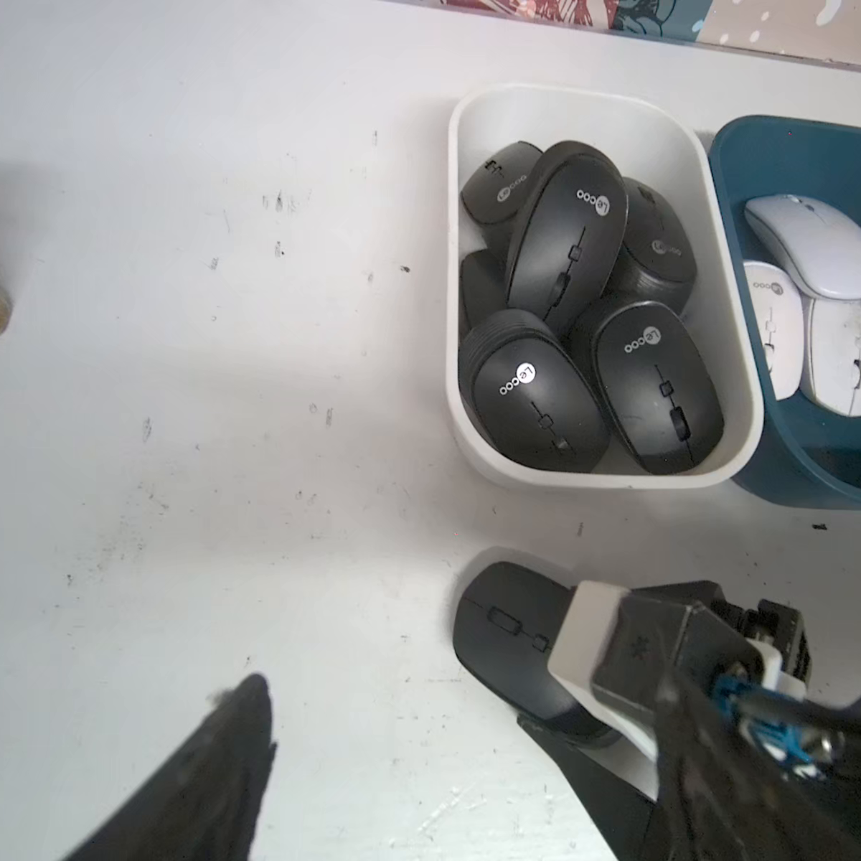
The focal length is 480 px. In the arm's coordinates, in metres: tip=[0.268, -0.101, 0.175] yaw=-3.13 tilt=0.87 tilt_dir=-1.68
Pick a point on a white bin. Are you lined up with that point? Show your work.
White bin: at (455, 313)
Going straight down, the gripper lands at: (413, 658)
Error right in the picture ≈ 0.012 m
Error up in the picture ≈ 0.150 m
Picture right, in the arm's axes = (cos(yaw), sin(yaw)) = (cos(-3.13), sin(-3.13)) = (-1.000, -0.012)
Picture up, in the arm's axes = (-sin(yaw), cos(yaw)) = (0.012, -1.000)
Move = error right × picture right + error up × picture up = 0.012 × (-1.000, -0.012) + 0.150 × (0.012, -1.000) = (-0.010, -0.150) m
New position = tip + move = (0.268, -0.101) + (-0.010, -0.150) = (0.258, -0.251) m
Distance to move = √((-0.010)² + (-0.150)²) = 0.150 m
Lined up (within 0.02 m)? 0.150 ≥ 0.02, so no
